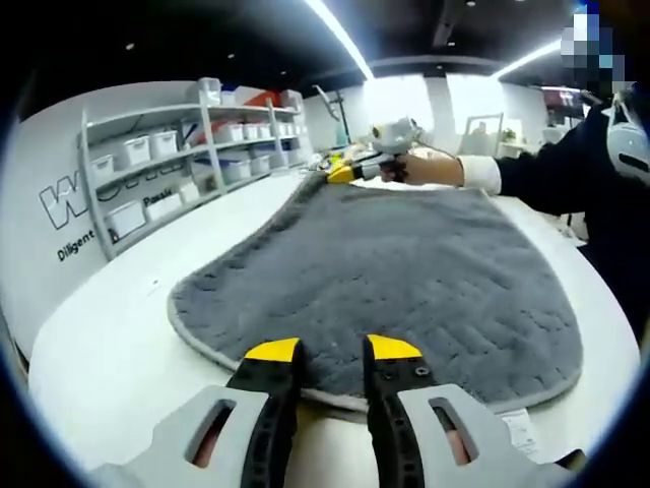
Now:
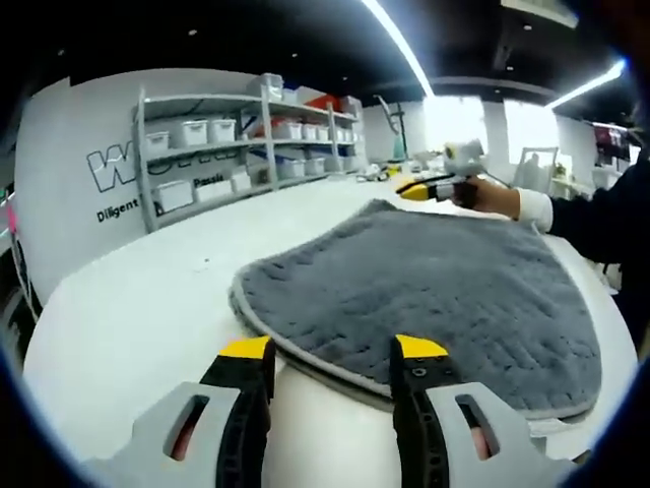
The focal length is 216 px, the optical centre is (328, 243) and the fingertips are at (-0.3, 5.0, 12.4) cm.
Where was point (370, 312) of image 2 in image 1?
[298, 311]
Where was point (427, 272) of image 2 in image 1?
[363, 257]
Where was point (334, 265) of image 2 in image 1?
[269, 264]
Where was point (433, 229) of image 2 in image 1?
[371, 208]
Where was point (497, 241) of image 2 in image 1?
[440, 212]
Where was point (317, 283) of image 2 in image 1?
[255, 288]
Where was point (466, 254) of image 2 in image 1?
[406, 231]
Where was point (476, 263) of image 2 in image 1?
[417, 239]
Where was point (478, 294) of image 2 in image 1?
[419, 273]
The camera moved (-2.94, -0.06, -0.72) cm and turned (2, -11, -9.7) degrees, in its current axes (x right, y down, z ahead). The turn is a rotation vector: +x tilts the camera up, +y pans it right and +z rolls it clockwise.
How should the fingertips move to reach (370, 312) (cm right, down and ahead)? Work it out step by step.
Match in image 1: (298, 311)
Lens distortion: too large to triangulate
Depth by eye ≈ 14.8 cm
Right of the camera ≈ 3.0 cm
Down from the camera ≈ 5.0 cm
From the fingertips = (right, down, depth) - fingertips = (3.0, 5.0, 14.8) - (-0.3, 5.0, 12.4) = (3.3, 0.0, 2.4) cm
Between the fingers? no
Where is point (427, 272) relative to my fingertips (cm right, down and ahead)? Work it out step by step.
Match in image 1: (363, 257)
Lens distortion: too large to triangulate
Depth by eye ≈ 18.5 cm
Right of the camera ≈ 9.1 cm
Down from the camera ≈ 2.8 cm
From the fingertips = (right, down, depth) - fingertips = (9.1, 2.8, 18.5) - (-0.3, 5.0, 12.4) = (9.4, -2.2, 6.1) cm
Between the fingers? no
